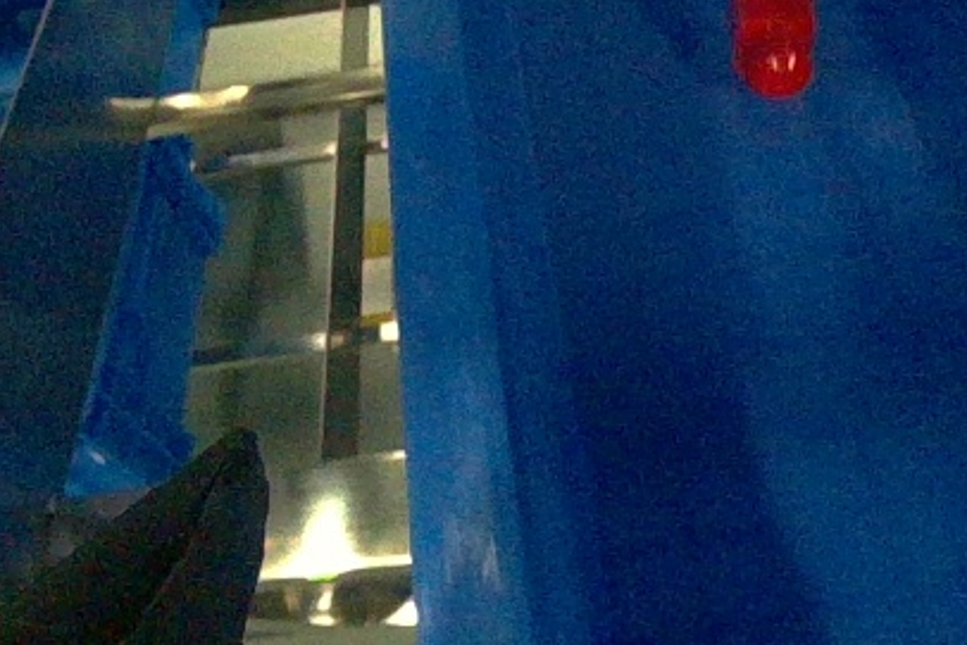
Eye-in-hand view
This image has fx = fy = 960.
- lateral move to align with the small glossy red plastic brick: 6.7 cm right
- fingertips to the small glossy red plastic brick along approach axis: 30.9 cm
